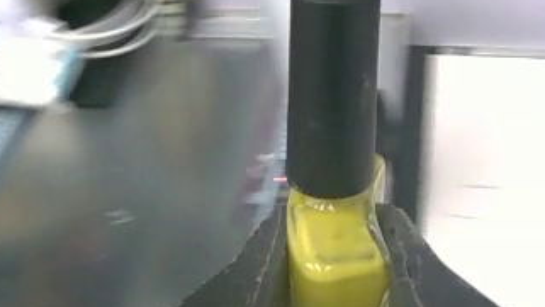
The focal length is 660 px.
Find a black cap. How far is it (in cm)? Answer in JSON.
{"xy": [335, 11], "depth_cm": 9.9}
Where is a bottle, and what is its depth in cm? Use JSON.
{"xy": [338, 265], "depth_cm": 10.7}
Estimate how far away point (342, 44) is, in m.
0.101
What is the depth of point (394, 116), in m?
0.774
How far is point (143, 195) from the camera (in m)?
0.714
